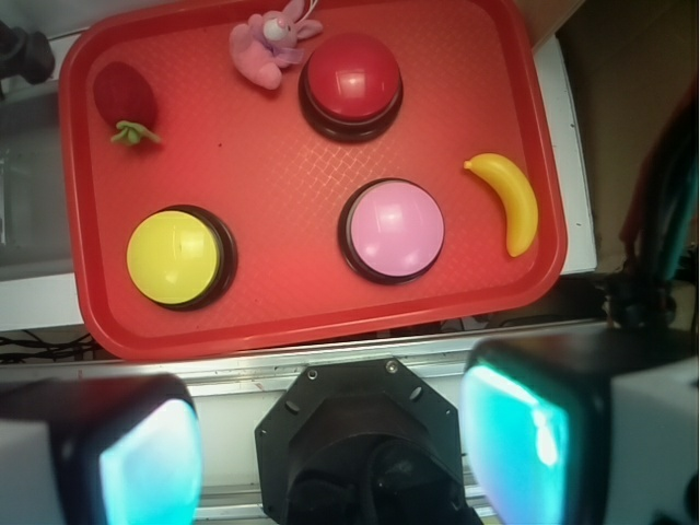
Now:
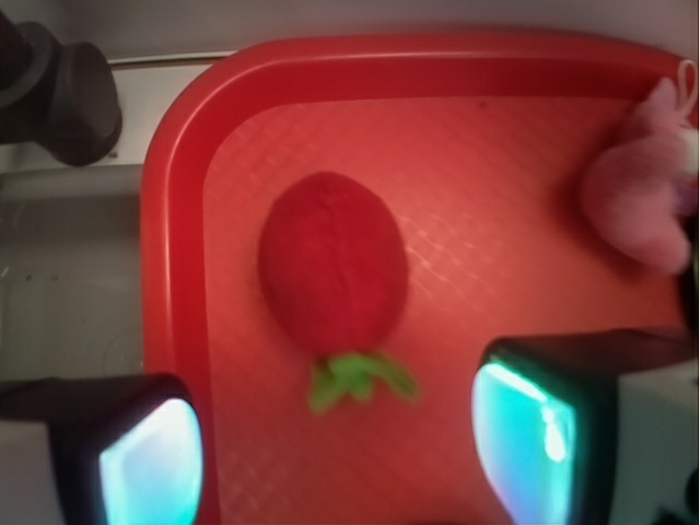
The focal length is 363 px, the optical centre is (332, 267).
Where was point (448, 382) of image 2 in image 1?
[184, 147]
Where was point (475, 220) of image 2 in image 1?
[197, 81]
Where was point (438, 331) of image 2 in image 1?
[180, 128]
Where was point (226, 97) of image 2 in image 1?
[92, 43]
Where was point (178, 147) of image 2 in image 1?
[72, 65]
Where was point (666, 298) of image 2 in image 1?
[288, 105]
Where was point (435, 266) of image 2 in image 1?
[180, 102]
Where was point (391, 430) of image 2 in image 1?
[161, 168]
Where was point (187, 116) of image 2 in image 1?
[76, 53]
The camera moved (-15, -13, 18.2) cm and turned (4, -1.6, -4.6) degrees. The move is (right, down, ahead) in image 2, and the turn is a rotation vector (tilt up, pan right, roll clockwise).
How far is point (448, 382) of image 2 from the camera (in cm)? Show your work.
Match in image 1: (184, 147)
Lens distortion: small
Without the rotation = (184, 147) rotated by (-4, 1.6, 4.6) degrees = (207, 165)
Shift in x = 207 - 448 = -241 px
Pixels from centre = 207 - 332 = -125 px
Depth = (focal length * move right - pixels from centre * move ahead) / shift = (363 * (-15) - (-125) * 18.2) / (-241) = (-5445 - (-2275)) / (-241) = -3170 / (-241) = 13.2 cm
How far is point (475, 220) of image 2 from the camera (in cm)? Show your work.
Match in image 1: (197, 81)
Lens distortion: small
Without the rotation = (197, 81) rotated by (-4, 1.6, 4.6) degrees = (226, 104)
Shift in x = 226 - 475 = -249 px
Pixels from centre = 226 - 332 = -106 px
Depth = (focal length * move right - pixels from centre * move ahead) / shift = (363 * (-15) - (-106) * 18.2) / (-249) = (-5445 - (-1929.2)) / (-249) = -3515.8 / (-249) = 14.1 cm
